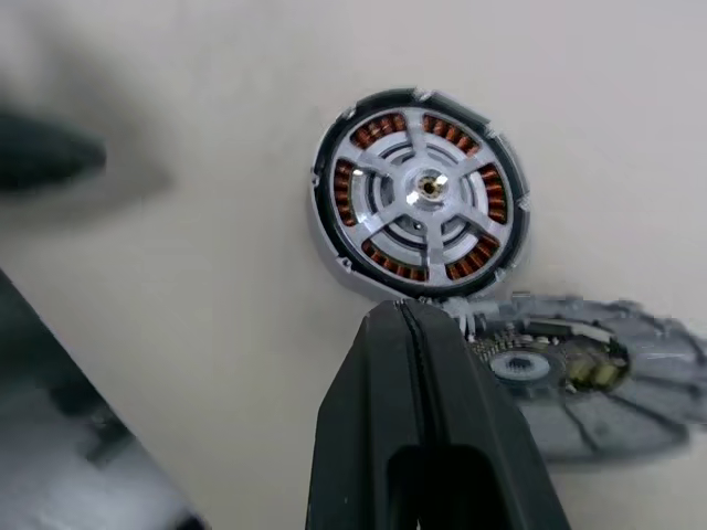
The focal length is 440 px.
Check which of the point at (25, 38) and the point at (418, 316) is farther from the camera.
The point at (25, 38).

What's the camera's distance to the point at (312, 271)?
173 millimetres.

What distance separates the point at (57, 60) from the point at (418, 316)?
191 millimetres.

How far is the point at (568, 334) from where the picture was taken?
154 millimetres.

